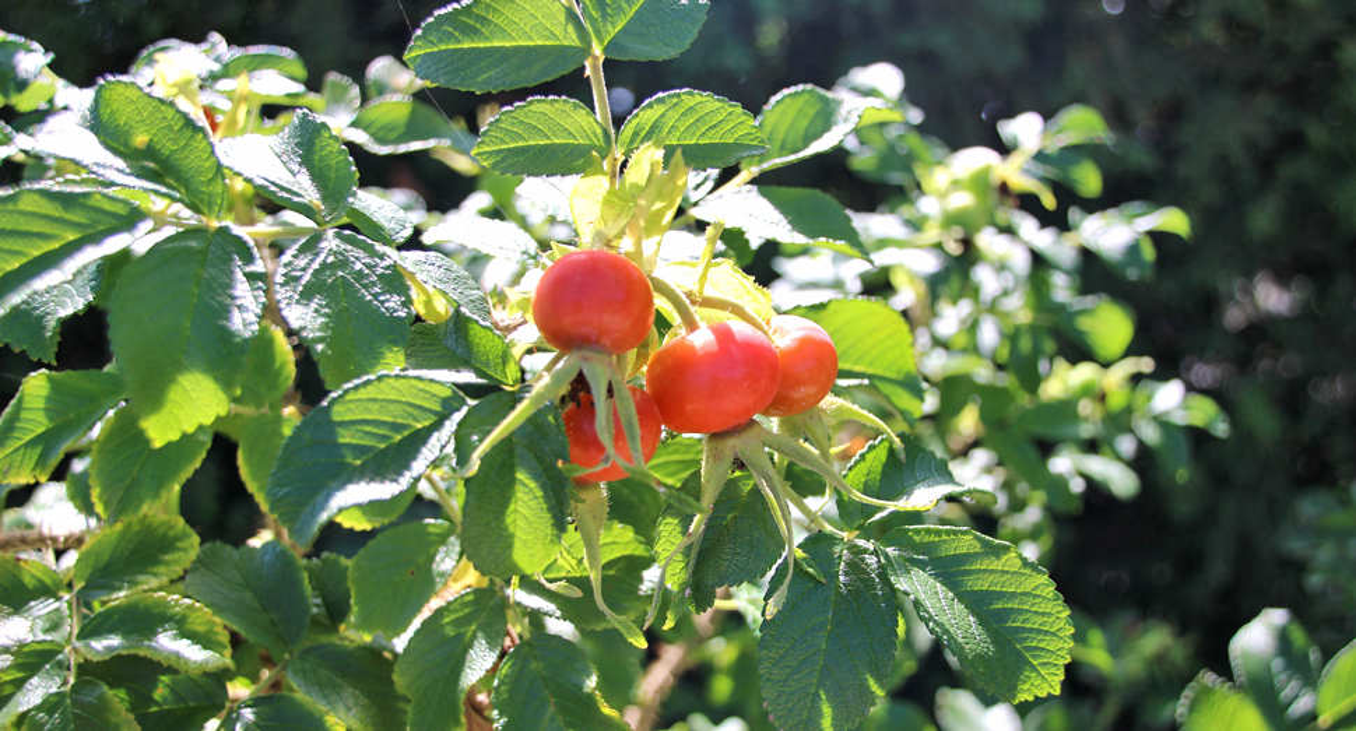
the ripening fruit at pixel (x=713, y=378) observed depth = 17.9 cm
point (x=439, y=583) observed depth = 23.3 cm
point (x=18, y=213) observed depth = 19.2 cm
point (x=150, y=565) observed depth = 24.2 cm
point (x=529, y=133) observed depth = 21.0 cm
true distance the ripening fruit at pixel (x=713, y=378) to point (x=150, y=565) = 15.4 cm
